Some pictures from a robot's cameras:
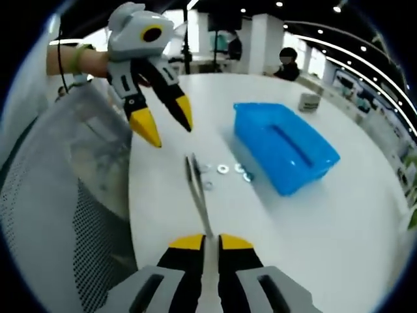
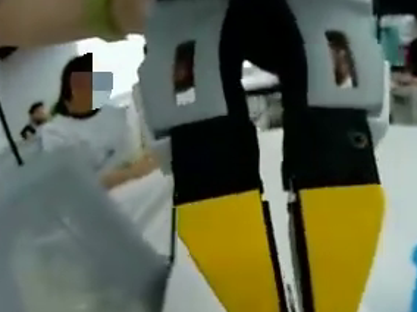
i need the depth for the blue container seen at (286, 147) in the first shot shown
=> Around 22.5 cm
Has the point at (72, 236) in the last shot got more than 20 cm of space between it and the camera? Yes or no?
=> Yes
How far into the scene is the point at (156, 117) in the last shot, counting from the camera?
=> Around 8.4 cm
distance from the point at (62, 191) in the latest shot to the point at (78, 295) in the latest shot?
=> Around 8.7 cm
